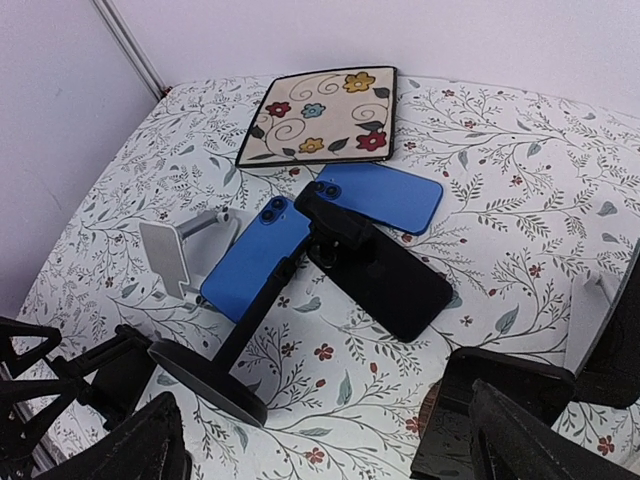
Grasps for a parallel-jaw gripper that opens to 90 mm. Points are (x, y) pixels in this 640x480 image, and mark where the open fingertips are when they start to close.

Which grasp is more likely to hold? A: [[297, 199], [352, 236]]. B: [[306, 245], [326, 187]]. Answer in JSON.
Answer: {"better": "B", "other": "slips"}

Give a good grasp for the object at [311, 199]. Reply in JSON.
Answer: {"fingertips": [[316, 255], [338, 183]]}

